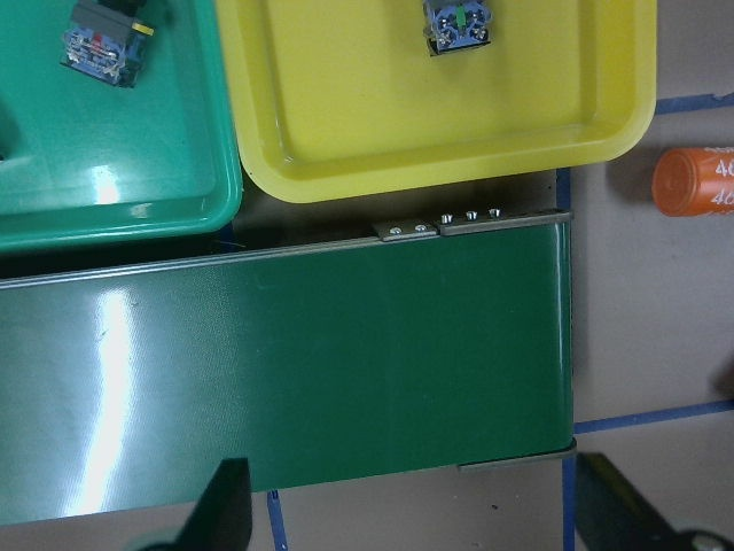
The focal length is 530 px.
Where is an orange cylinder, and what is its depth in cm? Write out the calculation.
Position in the image: (694, 177)
Opposite edges: (692, 148), (694, 214)
Apparent size = √((694 − 692)² + (214 − 148)²) = 66 px
Physical size ≈ 4.2 cm
Distance = focal length × physical size / apparent size = 530 × 4.2 / 66 = 33.7 cm
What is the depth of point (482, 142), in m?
0.355
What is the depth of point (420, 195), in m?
0.366
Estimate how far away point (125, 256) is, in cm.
36.0
